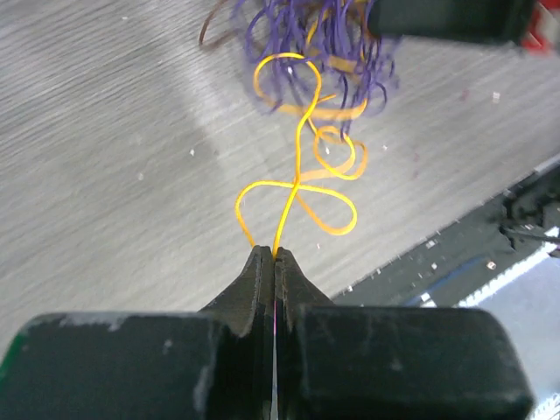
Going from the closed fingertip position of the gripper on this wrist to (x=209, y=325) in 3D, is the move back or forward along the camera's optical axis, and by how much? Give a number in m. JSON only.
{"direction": "back", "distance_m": 0.116}

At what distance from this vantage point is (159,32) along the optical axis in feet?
0.601

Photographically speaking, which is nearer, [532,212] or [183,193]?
[183,193]

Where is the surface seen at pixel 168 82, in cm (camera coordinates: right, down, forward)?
(-6.4, -7.3, 19.4)

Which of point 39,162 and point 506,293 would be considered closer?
point 39,162

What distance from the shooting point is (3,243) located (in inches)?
7.70

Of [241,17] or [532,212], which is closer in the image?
[241,17]

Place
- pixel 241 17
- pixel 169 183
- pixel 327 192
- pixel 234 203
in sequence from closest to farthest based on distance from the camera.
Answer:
pixel 241 17
pixel 169 183
pixel 234 203
pixel 327 192

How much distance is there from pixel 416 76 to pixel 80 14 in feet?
0.702

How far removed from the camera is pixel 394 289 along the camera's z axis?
329 millimetres

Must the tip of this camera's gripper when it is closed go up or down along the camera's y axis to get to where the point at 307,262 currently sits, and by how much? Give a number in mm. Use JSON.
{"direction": "down", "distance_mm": 23}

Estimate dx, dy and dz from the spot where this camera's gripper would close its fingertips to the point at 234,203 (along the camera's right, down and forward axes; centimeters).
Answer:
(-2.8, -2.4, 8.7)

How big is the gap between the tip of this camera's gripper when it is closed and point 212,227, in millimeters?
99

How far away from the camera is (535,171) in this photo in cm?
33.6

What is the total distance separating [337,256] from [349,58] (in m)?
0.152

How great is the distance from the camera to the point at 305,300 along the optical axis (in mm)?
86

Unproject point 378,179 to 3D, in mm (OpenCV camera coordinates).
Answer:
(77, -25, 272)

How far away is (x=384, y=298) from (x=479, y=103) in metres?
0.190

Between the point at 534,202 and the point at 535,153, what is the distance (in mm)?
49

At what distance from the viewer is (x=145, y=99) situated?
19.3cm

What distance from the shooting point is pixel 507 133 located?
30.2cm

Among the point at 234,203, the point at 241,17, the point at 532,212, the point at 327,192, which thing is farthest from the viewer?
the point at 532,212

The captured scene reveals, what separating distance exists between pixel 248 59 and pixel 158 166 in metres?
0.085

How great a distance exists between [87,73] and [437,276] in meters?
0.336

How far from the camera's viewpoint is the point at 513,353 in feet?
0.107

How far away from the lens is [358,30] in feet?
0.719

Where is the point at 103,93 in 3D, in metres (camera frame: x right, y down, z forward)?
(-0.096, -0.064, 0.185)
